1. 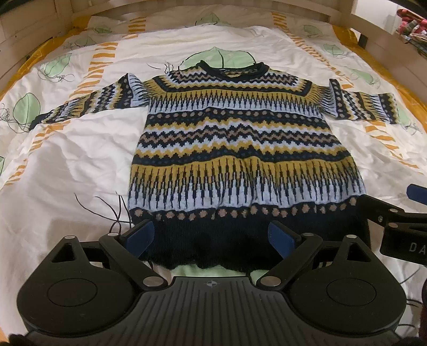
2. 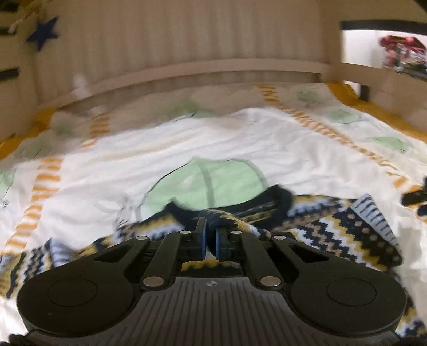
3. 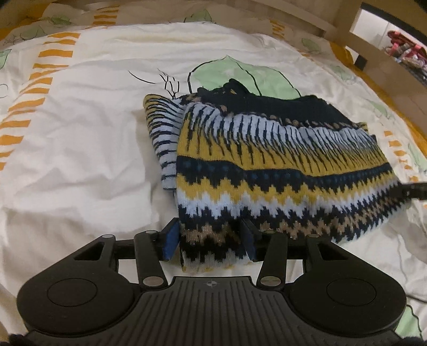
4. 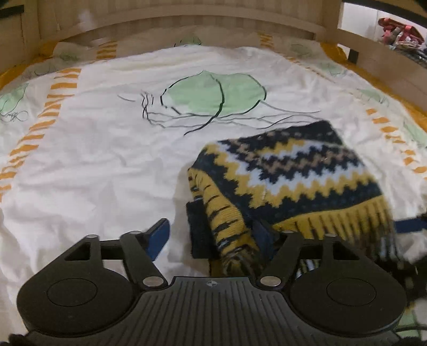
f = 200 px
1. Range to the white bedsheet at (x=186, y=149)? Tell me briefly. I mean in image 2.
It's about 504 mm away.
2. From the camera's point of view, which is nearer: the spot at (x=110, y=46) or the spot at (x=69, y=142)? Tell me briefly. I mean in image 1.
The spot at (x=69, y=142) is the nearer one.
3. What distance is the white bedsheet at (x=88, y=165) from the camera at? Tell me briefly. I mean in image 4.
Roughly 234 mm from the viewpoint.
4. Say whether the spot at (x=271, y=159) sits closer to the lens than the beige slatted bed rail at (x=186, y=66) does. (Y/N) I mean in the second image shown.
Y
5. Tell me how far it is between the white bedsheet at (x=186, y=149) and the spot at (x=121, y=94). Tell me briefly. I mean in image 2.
It comes to 706 mm.
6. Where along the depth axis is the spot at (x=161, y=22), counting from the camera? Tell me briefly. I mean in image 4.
Roughly 811 mm from the viewpoint.
